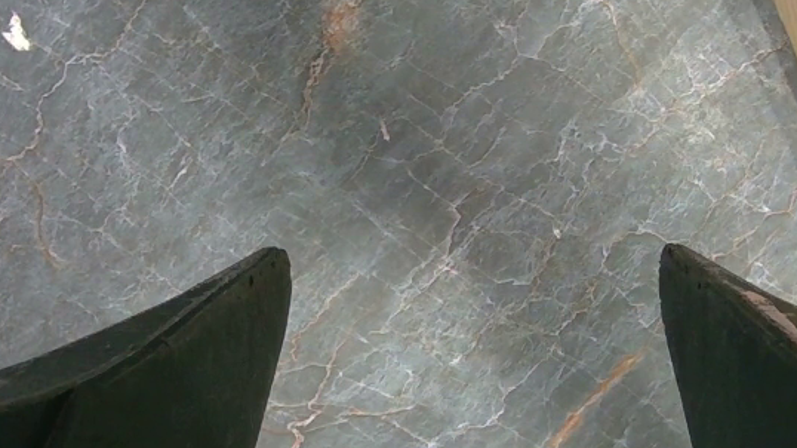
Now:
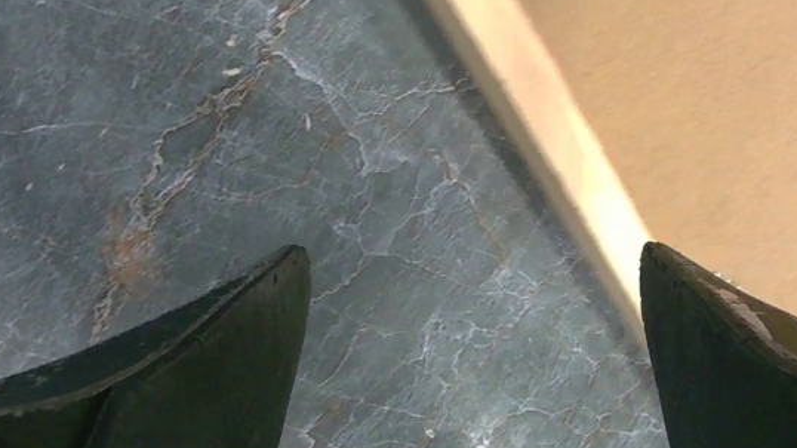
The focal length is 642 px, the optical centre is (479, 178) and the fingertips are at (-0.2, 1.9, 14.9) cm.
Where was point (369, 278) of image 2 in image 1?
[520, 77]
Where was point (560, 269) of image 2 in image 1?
[688, 100]
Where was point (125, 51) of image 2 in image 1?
out of view
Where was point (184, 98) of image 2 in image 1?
out of view
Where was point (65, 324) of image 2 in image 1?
[289, 74]
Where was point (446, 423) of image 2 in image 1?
[572, 227]
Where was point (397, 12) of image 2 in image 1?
out of view
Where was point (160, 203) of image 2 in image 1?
out of view
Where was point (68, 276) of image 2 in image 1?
[296, 35]
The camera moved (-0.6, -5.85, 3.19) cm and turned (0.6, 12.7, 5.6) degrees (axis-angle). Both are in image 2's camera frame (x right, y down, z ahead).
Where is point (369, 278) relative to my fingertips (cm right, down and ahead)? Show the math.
Match in image 1: (520, 77)
Lens distortion: small
Corrected for the turn = (520, 77) rotated by (-0.6, -12.7, -5.6) degrees = (367, 86)
Parallax in y = 86 - 278 = -192 px
Pixels from centre = 86 - 178 = -92 px
Depth = (focal length * move down - pixels from centre * move ahead) / parallax = (642 * (-5.85) - (-92) * 3.19) / (-192) = (-3755.7 - (-293.48)) / (-192) = -3462.22 / (-192) = 18.0 cm
Right of the camera = (x - centre x) * depth / focal length = (369 - 479) * 18.0 / 642 = -3.1 cm
Down from the camera = (y - centre y) * depth / focal length = (278 - 178) * 18.0 / 642 = 2.8 cm
From the fingertips = (right, down, depth) - fingertips = (-3.1, 2.8, 18.0) - (-0.2, 1.9, 14.9) = (-2.9, 0.9, 3.1) cm
Between the fingers? no
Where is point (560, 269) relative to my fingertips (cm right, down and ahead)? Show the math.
Match in image 1: (688, 100)
Lens distortion: small
Corrected for the turn = (688, 100) rotated by (-0.6, -12.7, -5.6) degrees = (531, 98)
Parallax in y = 98 - 269 = -171 px
Pixels from centre = 98 - 178 = -80 px
Depth = (focal length * move down - pixels from centre * move ahead) / parallax = (642 * (-5.85) - (-80) * 3.19) / (-171) = (-3755.7 - (-255.2)) / (-171) = -3500.5 / (-171) = 20.5 cm
Right of the camera = (x - centre x) * depth / focal length = (560 - 479) * 20.5 / 642 = 2.6 cm
Down from the camera = (y - centre y) * depth / focal length = (269 - 178) * 20.5 / 642 = 2.9 cm
From the fingertips = (right, down, depth) - fingertips = (2.6, 2.9, 20.5) - (-0.2, 1.9, 14.9) = (2.8, 1.0, 5.6) cm
Between the fingers? no
